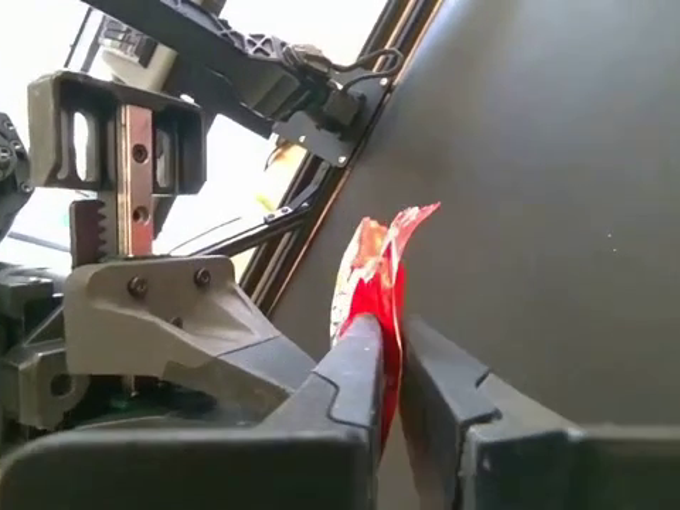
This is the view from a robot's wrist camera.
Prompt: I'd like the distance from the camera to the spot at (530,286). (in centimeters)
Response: 38.0 cm

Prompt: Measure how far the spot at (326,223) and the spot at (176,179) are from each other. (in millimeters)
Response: 423 mm

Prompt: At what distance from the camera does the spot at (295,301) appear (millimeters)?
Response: 598 mm

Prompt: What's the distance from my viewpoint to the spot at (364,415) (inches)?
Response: 2.4 in

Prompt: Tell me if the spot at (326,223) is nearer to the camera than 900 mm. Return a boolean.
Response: true

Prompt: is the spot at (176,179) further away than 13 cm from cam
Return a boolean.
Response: true

